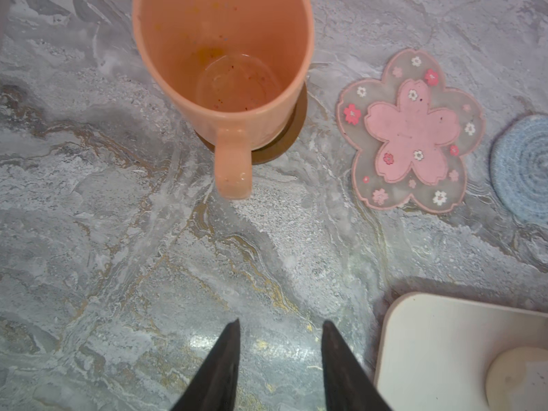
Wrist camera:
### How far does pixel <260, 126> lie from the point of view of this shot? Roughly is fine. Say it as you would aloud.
One hundred thirty-one millimetres.

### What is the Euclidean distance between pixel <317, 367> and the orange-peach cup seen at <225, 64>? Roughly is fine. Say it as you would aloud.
Two hundred seventy-two millimetres.

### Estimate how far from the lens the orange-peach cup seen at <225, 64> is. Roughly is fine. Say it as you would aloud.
One hundred ninety-eight millimetres.

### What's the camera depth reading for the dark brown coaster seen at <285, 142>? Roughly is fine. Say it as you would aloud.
Two hundred nine millimetres.

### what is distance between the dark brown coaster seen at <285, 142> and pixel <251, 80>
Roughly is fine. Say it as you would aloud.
Fifty-seven millimetres.

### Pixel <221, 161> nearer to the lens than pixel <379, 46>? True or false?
True.

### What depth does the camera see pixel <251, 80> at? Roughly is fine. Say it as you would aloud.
Two hundred millimetres.

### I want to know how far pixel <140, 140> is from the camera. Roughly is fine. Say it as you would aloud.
Two hundred twelve millimetres.

